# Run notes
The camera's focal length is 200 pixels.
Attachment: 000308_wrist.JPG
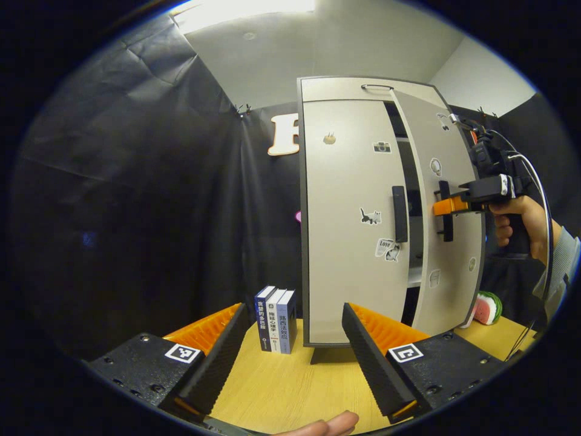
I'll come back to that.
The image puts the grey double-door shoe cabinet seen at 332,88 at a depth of 46.1 cm.
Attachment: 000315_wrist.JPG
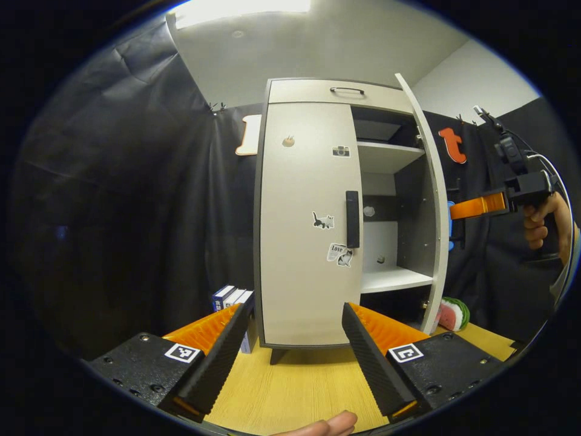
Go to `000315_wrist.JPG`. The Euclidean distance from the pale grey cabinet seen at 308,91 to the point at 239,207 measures 62.6 cm.
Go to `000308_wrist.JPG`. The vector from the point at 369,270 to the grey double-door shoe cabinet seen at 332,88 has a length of 59.8 cm.
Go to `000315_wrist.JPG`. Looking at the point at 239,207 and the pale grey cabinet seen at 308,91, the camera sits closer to the pale grey cabinet seen at 308,91.
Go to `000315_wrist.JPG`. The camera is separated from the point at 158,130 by 46.4 cm.
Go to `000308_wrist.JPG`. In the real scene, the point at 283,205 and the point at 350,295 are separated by 57.4 cm, point to point.
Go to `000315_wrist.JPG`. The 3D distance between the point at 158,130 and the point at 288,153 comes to 45.7 cm.
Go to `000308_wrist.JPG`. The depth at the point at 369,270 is 40.4 cm.
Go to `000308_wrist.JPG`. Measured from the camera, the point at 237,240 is 86.3 cm away.
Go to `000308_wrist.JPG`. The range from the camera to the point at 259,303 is 53.2 cm.
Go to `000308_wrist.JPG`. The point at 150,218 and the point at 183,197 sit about 15.5 cm from each other.
